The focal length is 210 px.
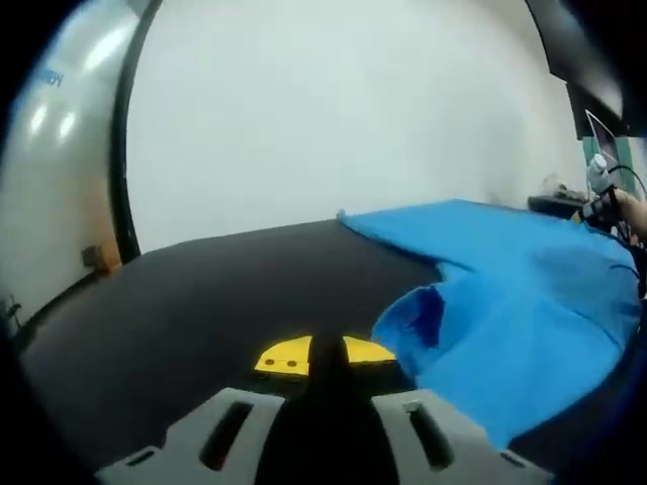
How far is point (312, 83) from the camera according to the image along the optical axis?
1.687 feet

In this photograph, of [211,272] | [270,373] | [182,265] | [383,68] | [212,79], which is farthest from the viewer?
[383,68]

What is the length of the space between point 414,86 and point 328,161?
1.500 feet

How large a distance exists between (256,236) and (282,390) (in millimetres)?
446

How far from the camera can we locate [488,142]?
707mm

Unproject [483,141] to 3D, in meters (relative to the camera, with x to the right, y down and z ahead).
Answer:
(0.703, -0.459, 0.699)

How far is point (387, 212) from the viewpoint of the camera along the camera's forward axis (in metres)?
0.56

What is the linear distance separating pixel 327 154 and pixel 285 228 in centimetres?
25.0

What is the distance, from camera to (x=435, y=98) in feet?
1.98

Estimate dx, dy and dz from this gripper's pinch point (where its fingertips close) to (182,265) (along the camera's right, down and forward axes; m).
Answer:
(-0.269, -0.010, 0.206)

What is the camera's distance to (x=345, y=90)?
541mm

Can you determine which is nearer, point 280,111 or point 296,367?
point 296,367

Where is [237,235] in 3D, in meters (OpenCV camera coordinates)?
(-0.239, -0.019, 0.526)

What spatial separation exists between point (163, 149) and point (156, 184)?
0.11 m

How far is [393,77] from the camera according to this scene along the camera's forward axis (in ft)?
1.82

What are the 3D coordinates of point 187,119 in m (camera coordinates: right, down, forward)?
(-0.415, -0.365, 0.452)

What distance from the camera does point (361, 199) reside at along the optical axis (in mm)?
643

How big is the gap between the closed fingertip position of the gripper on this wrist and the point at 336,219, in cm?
45.8

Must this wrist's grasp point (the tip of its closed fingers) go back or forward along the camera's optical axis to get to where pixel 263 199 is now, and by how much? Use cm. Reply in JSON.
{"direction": "forward", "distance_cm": 45.2}

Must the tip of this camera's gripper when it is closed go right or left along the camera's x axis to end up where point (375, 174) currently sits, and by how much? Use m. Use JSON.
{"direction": "right", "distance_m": 0.149}

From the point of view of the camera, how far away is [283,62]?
47.2 centimetres

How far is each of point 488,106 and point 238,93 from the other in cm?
108.5

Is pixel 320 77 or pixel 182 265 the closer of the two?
pixel 182 265

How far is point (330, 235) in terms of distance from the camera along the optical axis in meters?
0.40

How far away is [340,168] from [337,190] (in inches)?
2.66

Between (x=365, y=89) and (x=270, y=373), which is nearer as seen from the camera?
(x=270, y=373)

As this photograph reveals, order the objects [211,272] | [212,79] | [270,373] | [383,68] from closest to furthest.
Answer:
[270,373] → [211,272] → [212,79] → [383,68]
